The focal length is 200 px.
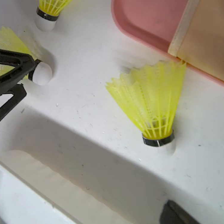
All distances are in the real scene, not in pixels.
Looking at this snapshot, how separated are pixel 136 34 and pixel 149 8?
0.083 feet

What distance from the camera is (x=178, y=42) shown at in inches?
7.21

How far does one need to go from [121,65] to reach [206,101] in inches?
3.12

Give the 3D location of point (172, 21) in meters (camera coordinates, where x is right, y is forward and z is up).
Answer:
(0.052, 0.198, 0.077)

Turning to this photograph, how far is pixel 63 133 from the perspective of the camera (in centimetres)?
23.9

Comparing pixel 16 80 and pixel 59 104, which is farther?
pixel 59 104

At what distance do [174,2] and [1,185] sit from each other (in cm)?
30.1

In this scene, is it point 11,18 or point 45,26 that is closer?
point 45,26

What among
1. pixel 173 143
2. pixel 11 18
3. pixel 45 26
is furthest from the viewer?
pixel 11 18

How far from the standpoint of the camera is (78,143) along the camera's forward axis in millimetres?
235

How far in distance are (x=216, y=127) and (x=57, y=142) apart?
6.25 inches

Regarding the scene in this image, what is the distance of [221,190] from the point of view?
20.7cm

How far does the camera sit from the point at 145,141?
19.5 centimetres

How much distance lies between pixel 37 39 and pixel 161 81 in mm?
154

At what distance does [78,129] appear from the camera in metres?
0.23

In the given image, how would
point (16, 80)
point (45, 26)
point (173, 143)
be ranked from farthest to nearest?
1. point (45, 26)
2. point (173, 143)
3. point (16, 80)

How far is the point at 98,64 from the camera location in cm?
22.0

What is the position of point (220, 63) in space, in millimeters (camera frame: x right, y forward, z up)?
(80, 181, 36)

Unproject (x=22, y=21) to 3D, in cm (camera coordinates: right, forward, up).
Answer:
(-11.5, 23.9, 11.1)

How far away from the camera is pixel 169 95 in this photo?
182 millimetres

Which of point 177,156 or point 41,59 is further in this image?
point 41,59

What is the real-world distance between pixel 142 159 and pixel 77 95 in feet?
0.30

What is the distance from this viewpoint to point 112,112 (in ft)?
0.73
